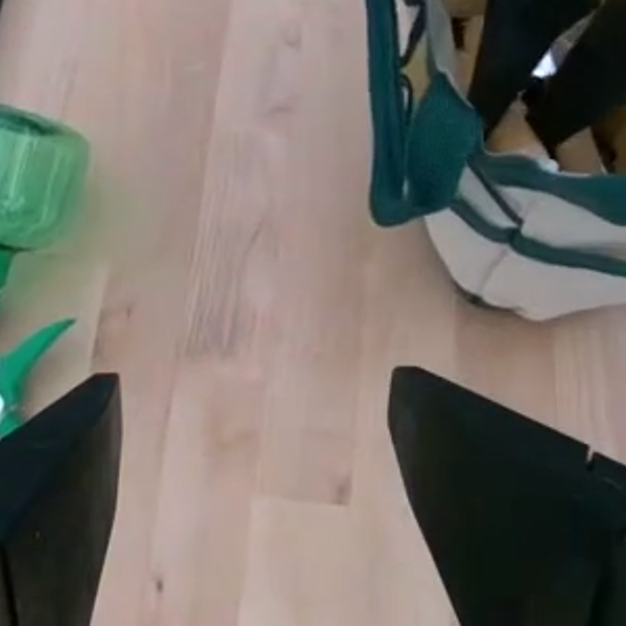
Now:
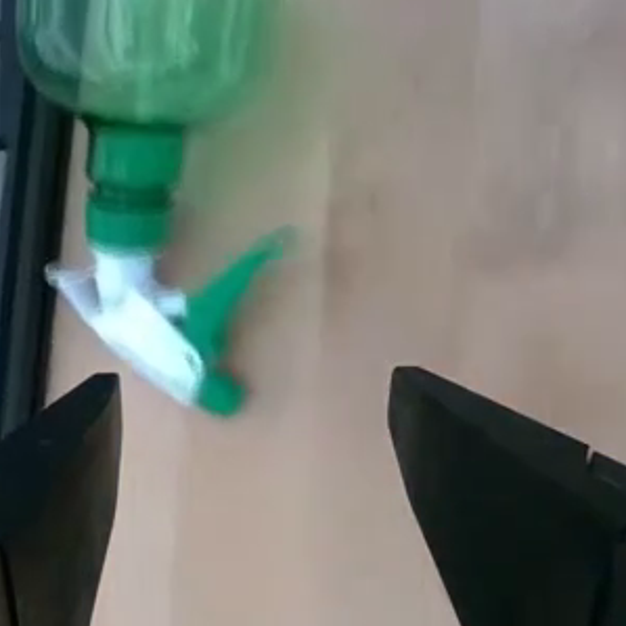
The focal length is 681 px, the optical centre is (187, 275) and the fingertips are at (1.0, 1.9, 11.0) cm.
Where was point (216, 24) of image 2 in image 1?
[42, 187]
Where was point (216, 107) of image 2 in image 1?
[34, 239]
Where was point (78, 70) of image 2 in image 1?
out of view
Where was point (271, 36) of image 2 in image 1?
[74, 200]
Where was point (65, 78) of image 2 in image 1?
out of view
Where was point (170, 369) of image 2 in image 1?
out of view
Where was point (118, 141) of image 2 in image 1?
out of view
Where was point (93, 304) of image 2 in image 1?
out of view
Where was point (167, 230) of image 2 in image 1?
out of view
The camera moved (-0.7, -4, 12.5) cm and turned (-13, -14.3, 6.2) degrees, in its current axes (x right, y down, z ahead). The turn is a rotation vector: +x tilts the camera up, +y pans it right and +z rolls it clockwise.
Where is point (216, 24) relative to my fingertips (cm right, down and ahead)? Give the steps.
Match in image 1: (42, 187)
Lens distortion: small, but there's too little parallax to triangulate reliably
Depth by eye ≈ 21.5 cm
Right of the camera = (x − centre x) × depth ÷ focal length = (216 − 187) × 21.5 ÷ 681 = 0.9 cm
Down from the camera = (y − centre y) × depth ÷ focal length = (24 − 275) × 21.5 ÷ 681 = -7.9 cm
From the fingertips = (right, down, depth) − fingertips = (0.9, -7.9, 21.5) − (1.0, 1.9, 11.0) = (-0.1, -9.8, 10.5) cm
If I closed now, would that point be between the fingertips? no
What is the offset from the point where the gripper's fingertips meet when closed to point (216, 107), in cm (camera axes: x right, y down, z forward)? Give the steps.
Match in image 1: (34, 239)
Lens distortion: small, but there's too little parallax to triangulate reliably
Depth by eye ≈ 23.1 cm
Right of the camera = (x − centre x) × depth ÷ focal length = (216 − 187) × 23.1 ÷ 681 = 1.0 cm
Down from the camera = (y − centre y) × depth ÷ focal length = (107 − 275) × 23.1 ÷ 681 = -5.7 cm
From the fingertips = (right, down, depth) − fingertips = (1.0, -5.7, 23.1) − (1.0, 1.9, 11.0) = (0.0, -7.6, 12.1) cm
If I closed now, would that point be between the fingertips? no
